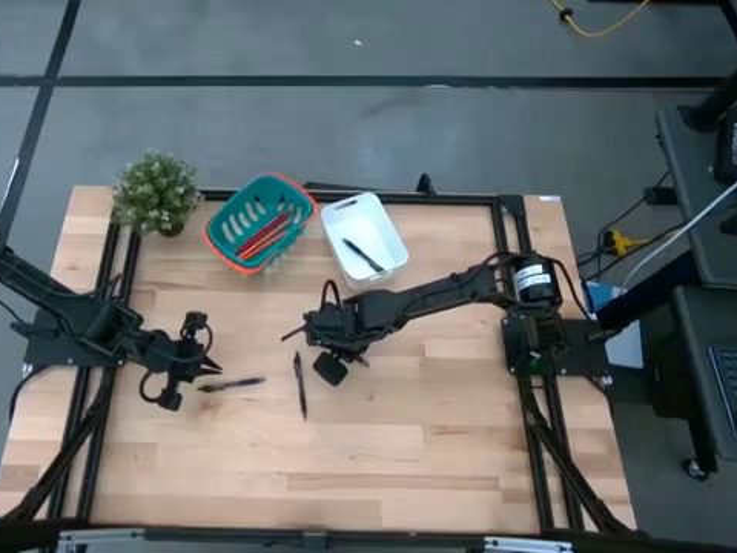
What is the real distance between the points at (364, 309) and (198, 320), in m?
0.31
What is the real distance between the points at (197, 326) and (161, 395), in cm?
13.8
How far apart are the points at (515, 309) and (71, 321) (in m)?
0.67
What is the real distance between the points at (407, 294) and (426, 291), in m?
0.03
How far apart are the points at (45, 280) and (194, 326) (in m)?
0.26
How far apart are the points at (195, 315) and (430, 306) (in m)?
0.42
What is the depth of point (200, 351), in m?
0.84
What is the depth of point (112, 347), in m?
0.79
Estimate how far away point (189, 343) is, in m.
0.84
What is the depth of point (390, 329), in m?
0.80
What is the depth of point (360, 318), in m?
0.81
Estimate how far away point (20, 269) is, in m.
0.74
